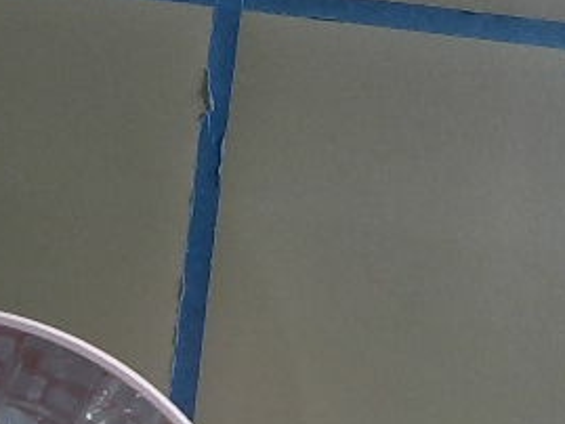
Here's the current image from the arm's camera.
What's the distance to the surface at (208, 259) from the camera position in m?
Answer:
Roughly 0.366 m.
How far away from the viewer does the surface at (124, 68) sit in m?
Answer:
0.368 m or so.
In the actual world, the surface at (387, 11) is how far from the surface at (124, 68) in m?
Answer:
About 0.101 m.
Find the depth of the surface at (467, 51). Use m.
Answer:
0.366 m from the camera.
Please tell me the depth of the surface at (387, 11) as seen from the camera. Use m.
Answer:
Looks like 0.367 m.
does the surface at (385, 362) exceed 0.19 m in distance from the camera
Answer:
yep
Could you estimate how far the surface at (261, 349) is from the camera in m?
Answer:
That's 0.365 m.
